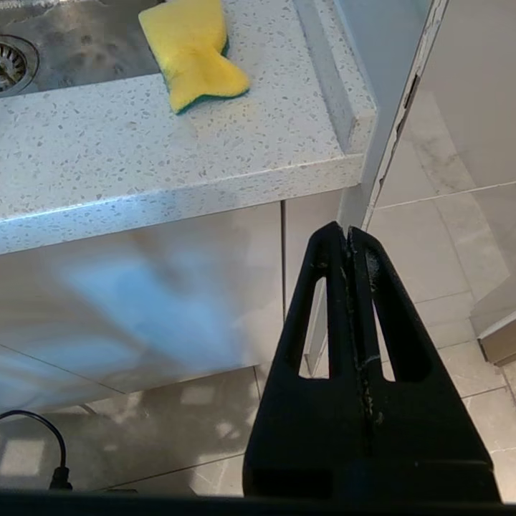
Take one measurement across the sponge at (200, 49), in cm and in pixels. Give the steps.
Physical size ~ 5.4 cm
Edges: (158, 64), (226, 40)
Size in the image = sqrt((226 - 158)**2 + (64 - 40)**2) = 72 px
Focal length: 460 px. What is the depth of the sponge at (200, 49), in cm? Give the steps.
Depth = focal length * physical size / size in the image = 460 * 5.4 / 72 = 34.5 cm
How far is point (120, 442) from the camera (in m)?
0.981
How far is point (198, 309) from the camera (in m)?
0.595
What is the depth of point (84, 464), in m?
0.965
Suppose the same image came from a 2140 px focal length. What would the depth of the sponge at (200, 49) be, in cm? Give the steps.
Depth = focal length * physical size / size in the image = 2140 * 5.4 / 72 = 160.5 cm
